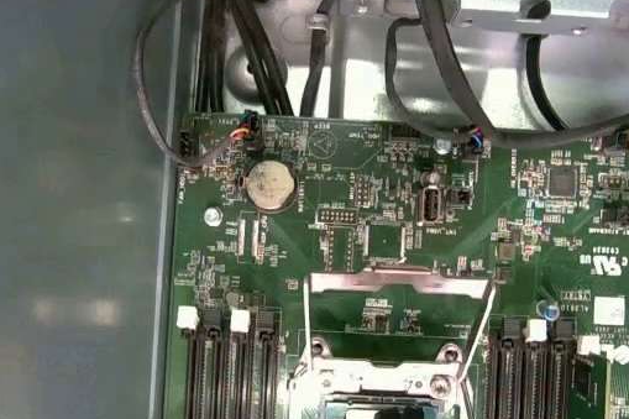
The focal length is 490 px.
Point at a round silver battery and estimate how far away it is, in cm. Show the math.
Position in the image: (268, 183)
Opposite edges: (244, 186), (297, 186)
Size in the image = 297 - 244 = 53 px
Actual size: about 2.2 cm
Depth = focal length * actual size / size in the image = 490 * 2.2 / 53 = 20.3 cm
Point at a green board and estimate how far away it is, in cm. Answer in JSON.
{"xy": [514, 239], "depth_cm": 20.5}
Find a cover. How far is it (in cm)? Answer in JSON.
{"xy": [397, 283], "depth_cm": 20.2}
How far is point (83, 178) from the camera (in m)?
0.139
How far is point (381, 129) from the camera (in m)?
0.207
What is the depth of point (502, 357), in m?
0.200
